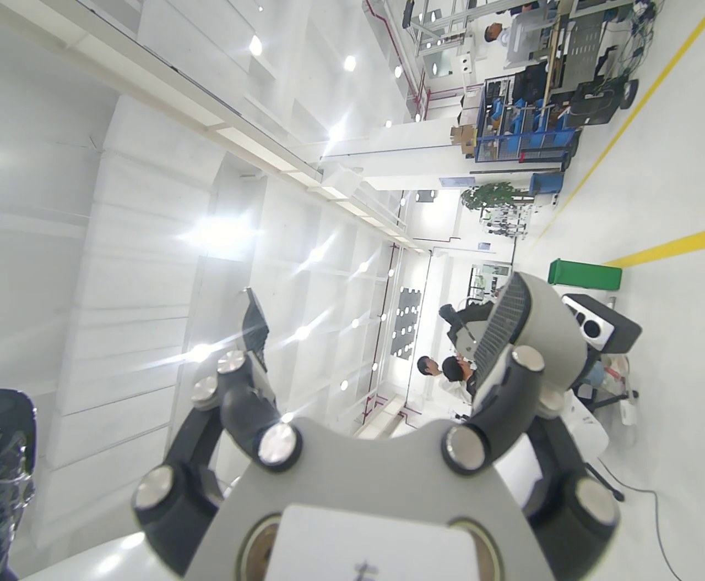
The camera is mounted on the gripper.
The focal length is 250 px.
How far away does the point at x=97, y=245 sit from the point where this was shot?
The depth is 3383 millimeters.

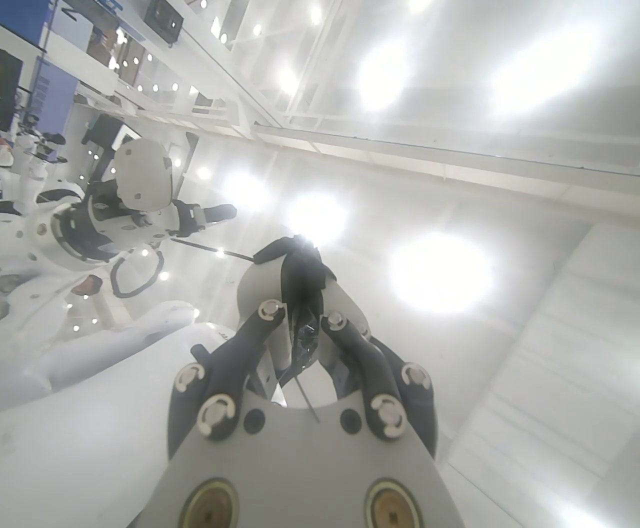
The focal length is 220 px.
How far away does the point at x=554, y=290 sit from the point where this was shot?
The depth is 1734 millimeters.

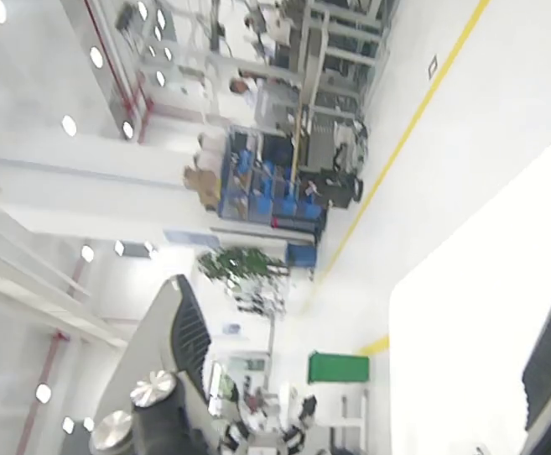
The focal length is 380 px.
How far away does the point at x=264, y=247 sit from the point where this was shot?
The depth is 5966 millimeters.

